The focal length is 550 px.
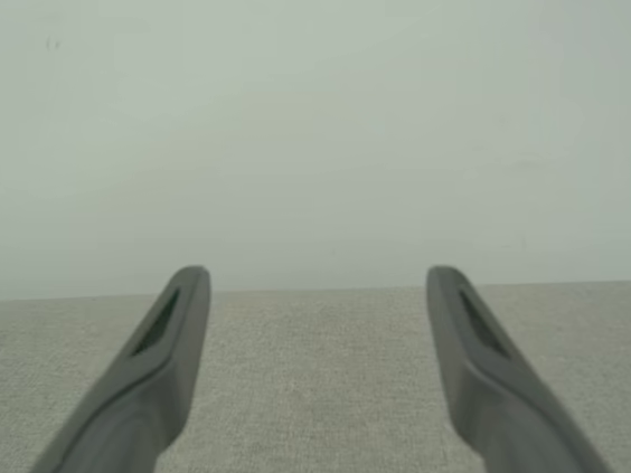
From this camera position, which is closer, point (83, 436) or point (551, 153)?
point (83, 436)

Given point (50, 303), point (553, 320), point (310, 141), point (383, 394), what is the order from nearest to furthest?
point (383, 394)
point (553, 320)
point (50, 303)
point (310, 141)

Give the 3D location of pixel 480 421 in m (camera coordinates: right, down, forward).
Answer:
(0.025, 0.027, 0.080)

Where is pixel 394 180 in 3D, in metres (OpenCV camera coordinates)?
(0.096, -0.068, 0.658)

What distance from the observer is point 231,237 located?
27.85 inches

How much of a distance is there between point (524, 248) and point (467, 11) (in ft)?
0.94

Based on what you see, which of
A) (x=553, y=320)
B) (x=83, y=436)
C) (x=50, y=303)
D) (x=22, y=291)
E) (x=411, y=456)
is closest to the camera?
(x=83, y=436)

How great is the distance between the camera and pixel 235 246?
71.1 cm

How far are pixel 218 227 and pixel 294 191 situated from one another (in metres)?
0.11

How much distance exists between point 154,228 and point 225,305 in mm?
261

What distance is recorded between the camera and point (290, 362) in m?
0.39

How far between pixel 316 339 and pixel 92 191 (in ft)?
1.42

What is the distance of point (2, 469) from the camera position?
30.9cm

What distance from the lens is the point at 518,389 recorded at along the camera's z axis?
2.99 inches

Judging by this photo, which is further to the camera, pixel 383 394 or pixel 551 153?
pixel 551 153

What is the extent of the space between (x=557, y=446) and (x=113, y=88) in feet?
2.23

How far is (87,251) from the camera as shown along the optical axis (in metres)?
0.74

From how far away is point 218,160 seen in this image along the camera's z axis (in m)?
0.67

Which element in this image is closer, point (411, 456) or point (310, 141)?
point (411, 456)

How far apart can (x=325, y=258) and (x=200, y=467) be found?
42.5cm

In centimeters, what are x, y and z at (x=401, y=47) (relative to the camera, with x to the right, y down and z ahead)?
(9.5, -20.9, 60.6)

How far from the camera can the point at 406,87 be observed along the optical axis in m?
0.62

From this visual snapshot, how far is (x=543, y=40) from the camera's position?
0.59m
